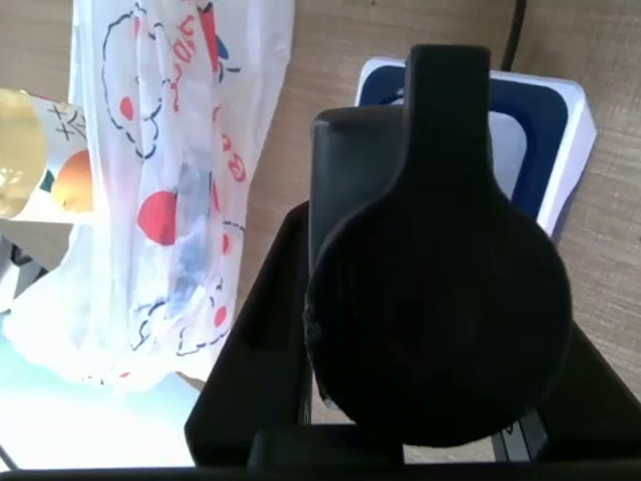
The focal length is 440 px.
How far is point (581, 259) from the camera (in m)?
0.190
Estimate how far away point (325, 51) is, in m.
0.269
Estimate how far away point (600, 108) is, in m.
0.189
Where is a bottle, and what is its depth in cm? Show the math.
Position in the image: (3, 146)
Edge pixels: (5, 90), (5, 218)
Size in pixels = 218 − 90 = 128 px
Real size ≈ 6.8 cm
Depth = focal length × real size / size in pixels = 440 × 6.8 / 128 = 23.4 cm
